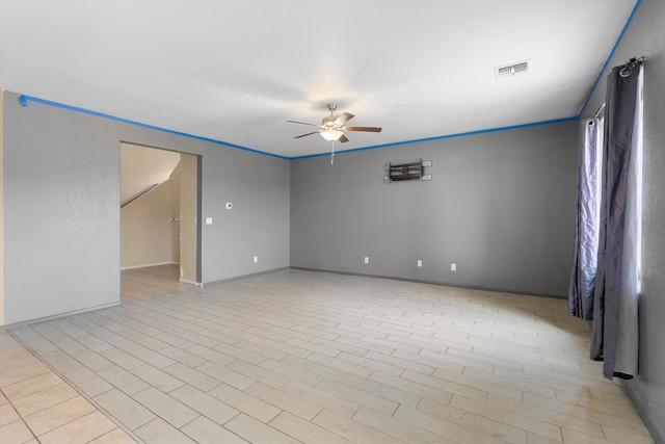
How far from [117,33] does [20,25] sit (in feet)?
2.08

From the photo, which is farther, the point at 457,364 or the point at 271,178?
the point at 271,178

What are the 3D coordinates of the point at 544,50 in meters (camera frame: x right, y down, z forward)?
(1.76, -1.42, 2.58)

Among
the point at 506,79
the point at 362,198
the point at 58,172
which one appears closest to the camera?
the point at 506,79

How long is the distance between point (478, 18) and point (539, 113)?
2.78 meters

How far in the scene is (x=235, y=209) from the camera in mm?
6027

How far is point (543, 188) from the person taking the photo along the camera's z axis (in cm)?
468

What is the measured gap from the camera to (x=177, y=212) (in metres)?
7.89

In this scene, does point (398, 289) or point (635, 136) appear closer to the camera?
point (635, 136)

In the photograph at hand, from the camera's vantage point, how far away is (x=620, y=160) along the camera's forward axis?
199 cm

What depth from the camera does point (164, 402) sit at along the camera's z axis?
2049mm

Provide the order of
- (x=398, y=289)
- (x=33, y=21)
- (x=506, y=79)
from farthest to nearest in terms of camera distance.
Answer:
(x=398, y=289) > (x=506, y=79) > (x=33, y=21)

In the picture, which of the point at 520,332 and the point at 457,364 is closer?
the point at 457,364

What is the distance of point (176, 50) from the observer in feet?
8.35

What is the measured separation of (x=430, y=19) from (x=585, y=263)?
2.67 metres

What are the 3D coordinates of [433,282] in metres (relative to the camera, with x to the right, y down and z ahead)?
(1.81, 1.07, 5.54)

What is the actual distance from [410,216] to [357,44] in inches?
148

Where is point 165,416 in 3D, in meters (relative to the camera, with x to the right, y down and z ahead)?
(-1.03, 1.20, 1.91)

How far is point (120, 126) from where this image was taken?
4.30 m

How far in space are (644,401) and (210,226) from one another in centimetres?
557

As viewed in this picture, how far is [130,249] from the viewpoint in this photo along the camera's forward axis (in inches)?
282

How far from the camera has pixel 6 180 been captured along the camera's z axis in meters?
3.38

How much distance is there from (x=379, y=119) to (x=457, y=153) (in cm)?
177
